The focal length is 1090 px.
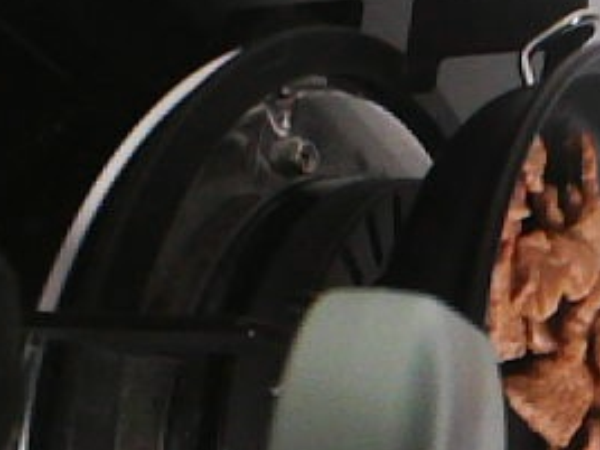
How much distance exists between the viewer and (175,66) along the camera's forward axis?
0.233 metres

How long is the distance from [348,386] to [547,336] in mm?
139

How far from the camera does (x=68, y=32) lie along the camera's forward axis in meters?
0.210

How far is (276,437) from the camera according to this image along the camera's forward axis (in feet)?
0.305

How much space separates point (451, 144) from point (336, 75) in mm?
73

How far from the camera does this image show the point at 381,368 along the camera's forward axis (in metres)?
0.093

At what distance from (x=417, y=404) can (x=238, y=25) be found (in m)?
0.171

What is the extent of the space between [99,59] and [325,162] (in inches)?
2.58

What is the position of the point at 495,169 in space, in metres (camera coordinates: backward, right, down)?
(-0.177, 0.032, -0.009)

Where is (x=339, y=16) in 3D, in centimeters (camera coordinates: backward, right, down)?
(-28.2, 1.0, -5.4)

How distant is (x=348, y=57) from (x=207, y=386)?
0.292 ft

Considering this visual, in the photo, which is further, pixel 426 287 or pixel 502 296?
pixel 502 296

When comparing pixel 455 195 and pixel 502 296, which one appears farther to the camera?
pixel 502 296

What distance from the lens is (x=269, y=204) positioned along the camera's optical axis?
0.236 metres

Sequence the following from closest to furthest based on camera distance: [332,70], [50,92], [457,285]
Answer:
[457,285] → [50,92] → [332,70]

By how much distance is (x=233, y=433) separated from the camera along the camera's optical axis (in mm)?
213

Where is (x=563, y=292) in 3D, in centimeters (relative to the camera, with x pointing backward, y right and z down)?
(-22.2, 5.3, 1.4)

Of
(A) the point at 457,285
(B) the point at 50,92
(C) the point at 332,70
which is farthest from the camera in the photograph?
(C) the point at 332,70

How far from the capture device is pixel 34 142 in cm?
20.4

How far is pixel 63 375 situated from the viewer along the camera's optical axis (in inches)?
7.74

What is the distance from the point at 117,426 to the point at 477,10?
0.135m

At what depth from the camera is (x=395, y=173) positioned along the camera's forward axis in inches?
11.13

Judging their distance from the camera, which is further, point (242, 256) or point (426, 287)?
point (242, 256)
